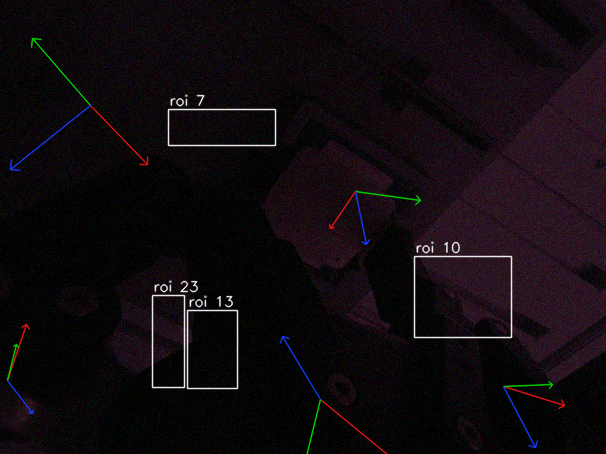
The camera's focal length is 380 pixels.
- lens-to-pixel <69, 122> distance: 13.8 cm
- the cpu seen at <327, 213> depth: 14.3 cm
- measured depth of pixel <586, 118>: 14.3 cm
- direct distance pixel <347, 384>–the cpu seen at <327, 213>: 8.6 cm
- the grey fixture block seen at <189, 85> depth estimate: 13.5 cm
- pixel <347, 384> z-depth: 6.3 cm
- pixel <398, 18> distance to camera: 12.2 cm
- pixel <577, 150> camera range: 15.0 cm
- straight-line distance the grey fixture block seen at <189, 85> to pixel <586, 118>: 15.1 cm
